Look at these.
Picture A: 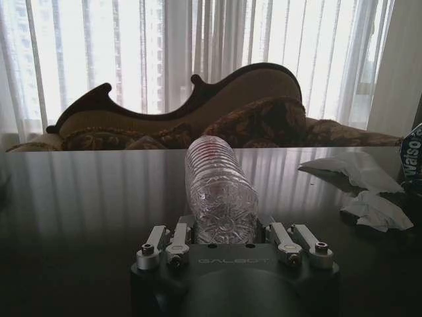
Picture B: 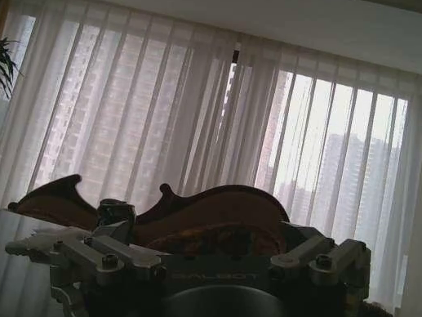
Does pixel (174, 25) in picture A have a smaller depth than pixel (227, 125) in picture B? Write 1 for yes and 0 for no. 1
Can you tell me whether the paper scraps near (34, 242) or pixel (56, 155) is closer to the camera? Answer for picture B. The paper scraps near (34, 242)
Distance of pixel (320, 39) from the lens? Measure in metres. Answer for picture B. 2.36 m
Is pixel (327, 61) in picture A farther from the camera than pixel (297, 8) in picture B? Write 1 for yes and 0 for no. 1
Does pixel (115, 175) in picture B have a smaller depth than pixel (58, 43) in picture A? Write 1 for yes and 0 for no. 0
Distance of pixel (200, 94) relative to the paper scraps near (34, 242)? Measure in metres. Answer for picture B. 2.28 m
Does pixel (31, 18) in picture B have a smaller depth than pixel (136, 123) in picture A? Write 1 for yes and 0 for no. 0
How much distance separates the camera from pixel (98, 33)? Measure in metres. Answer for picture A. 1.96 m
